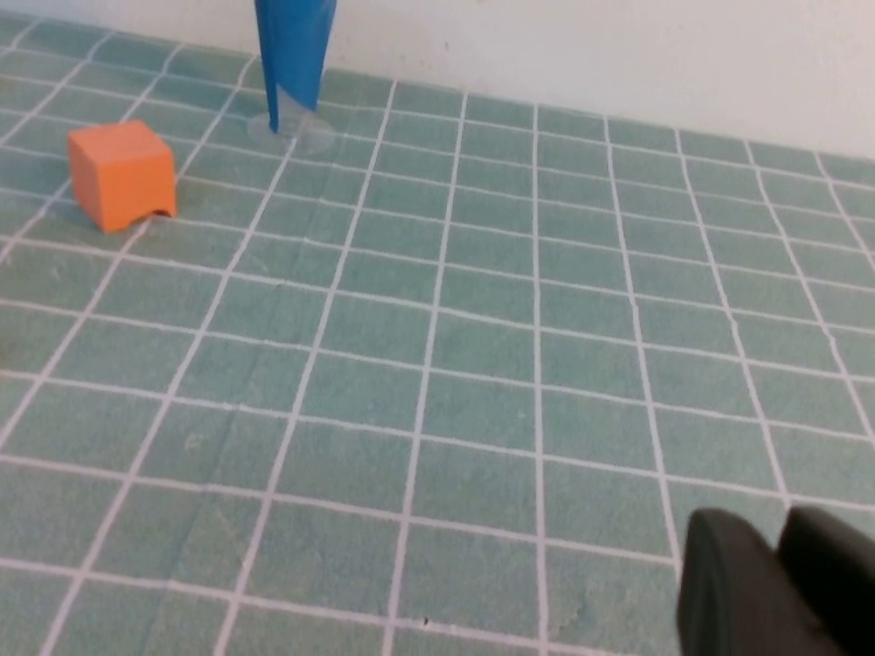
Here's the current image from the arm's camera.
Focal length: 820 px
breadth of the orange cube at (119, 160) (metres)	0.041
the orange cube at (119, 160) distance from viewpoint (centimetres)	32.5
